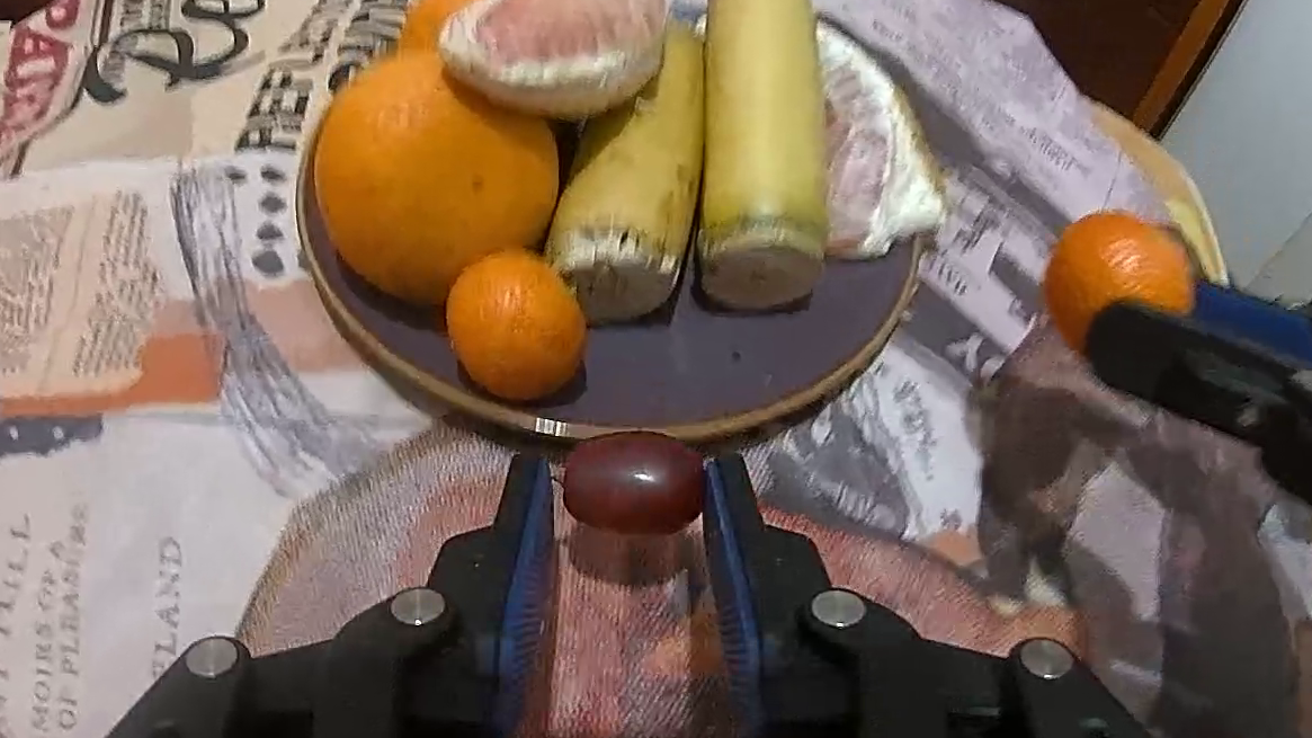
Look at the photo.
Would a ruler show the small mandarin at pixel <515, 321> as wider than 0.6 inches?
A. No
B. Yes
B
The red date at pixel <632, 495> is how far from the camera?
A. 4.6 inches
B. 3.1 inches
A
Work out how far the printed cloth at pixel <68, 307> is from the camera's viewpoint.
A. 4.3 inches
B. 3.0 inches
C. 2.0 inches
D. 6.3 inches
D
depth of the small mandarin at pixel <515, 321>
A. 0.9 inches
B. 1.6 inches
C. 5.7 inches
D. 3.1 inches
C
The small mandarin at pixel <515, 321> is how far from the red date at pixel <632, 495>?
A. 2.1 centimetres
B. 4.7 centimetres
B
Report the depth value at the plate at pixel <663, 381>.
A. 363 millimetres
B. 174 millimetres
B
